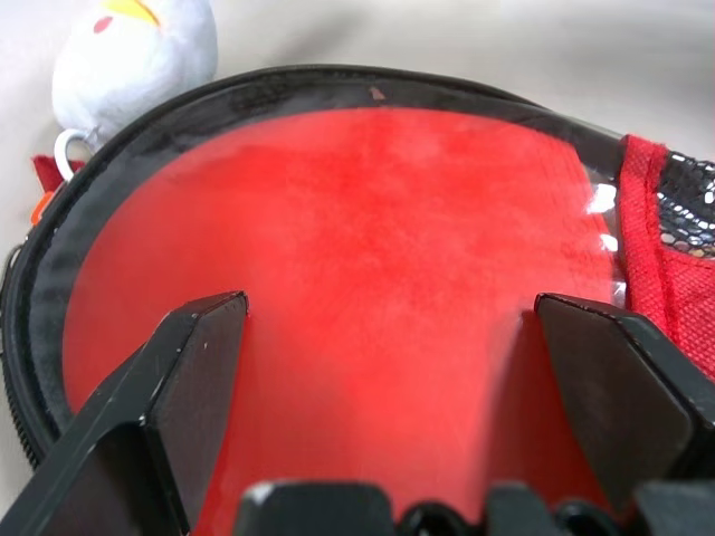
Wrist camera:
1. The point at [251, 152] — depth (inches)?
Approximately 5.6 inches.
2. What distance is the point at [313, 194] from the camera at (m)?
Its depth is about 0.132 metres.
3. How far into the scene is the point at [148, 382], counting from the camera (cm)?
Roughly 6.2 centimetres from the viewpoint.
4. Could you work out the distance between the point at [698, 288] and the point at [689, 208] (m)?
They're about 0.029 metres apart.
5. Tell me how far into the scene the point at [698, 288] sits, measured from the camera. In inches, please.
The point at [698, 288] sits about 4.4 inches away.
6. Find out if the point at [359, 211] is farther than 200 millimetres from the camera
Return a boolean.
false
